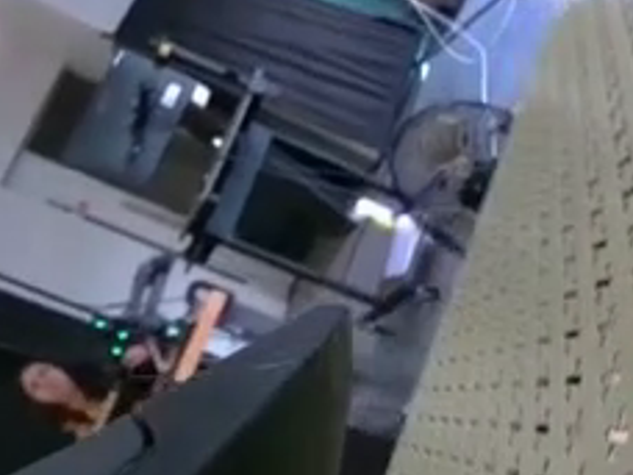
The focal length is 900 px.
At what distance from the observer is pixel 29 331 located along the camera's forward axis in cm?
419.7

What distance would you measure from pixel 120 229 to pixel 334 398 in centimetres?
411.7

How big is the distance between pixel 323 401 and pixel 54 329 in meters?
4.27

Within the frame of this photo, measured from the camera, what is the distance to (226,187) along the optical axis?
388.1 centimetres

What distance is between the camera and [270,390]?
3.24 inches

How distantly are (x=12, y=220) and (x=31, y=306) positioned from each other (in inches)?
15.14

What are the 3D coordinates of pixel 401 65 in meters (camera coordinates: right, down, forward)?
(0.384, -0.765, 3.966)

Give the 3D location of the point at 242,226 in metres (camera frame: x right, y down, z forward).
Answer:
(-0.287, -0.051, 3.891)

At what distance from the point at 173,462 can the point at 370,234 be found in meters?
3.73

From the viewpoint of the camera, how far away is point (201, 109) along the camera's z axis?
13.146 ft

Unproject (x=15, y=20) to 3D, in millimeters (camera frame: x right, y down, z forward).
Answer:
(-1297, -961, 4206)

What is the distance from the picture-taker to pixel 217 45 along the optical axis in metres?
3.93

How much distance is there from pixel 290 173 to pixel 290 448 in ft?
12.52

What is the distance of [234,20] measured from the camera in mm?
3931

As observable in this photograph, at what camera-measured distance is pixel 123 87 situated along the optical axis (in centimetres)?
402.5

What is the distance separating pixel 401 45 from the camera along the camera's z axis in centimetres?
396.9

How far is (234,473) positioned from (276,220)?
3.83 meters

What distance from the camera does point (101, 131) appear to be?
4029 mm
